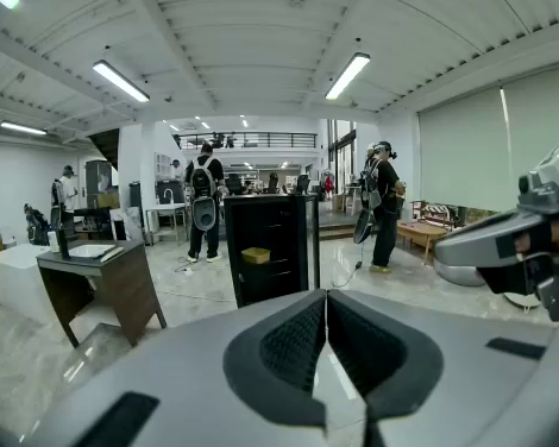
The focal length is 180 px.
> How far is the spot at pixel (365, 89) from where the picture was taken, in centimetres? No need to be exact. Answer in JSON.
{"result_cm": 254}
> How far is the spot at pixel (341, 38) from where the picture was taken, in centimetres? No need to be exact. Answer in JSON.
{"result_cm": 134}
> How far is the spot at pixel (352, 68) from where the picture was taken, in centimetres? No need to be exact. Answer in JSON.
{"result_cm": 155}
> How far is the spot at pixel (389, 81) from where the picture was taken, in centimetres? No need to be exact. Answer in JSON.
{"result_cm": 212}
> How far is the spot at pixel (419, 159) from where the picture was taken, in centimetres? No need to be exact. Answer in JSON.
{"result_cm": 271}
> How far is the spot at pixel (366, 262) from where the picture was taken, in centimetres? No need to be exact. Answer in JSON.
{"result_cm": 233}
